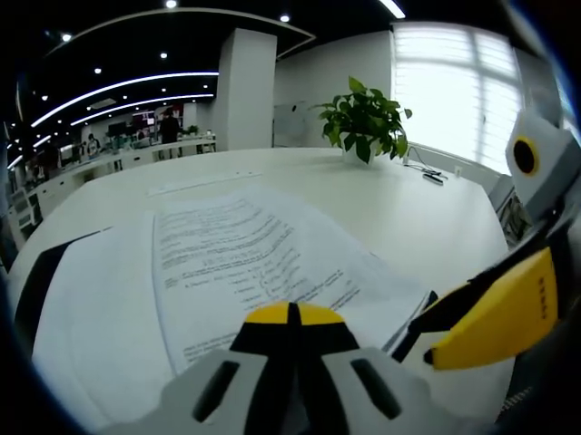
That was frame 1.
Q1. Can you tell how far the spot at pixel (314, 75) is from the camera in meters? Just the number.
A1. 2.60

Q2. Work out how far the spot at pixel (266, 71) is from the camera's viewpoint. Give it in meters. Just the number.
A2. 2.27

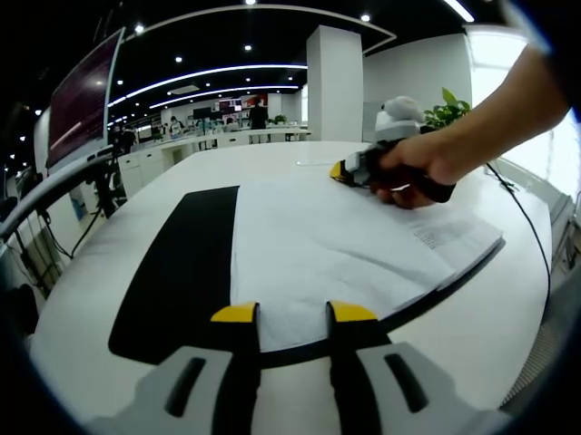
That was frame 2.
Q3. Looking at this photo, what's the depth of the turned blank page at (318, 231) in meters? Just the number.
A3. 0.20

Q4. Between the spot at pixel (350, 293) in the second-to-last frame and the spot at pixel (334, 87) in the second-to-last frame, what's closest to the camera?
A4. spot at pixel (350, 293) in the second-to-last frame

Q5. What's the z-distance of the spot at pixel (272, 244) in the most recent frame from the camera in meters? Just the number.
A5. 0.18

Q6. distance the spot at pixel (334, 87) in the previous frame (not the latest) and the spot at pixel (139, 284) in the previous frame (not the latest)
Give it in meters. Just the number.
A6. 3.14

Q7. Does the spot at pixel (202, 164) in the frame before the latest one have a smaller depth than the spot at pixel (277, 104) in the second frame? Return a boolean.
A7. True

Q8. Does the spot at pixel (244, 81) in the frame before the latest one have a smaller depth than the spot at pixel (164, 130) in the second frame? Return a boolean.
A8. True

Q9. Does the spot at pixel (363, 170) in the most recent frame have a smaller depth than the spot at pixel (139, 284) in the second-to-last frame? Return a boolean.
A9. False

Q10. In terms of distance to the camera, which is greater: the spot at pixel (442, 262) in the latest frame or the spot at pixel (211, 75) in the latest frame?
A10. spot at pixel (211, 75) in the latest frame

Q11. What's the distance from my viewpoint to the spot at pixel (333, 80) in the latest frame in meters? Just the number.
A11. 2.24

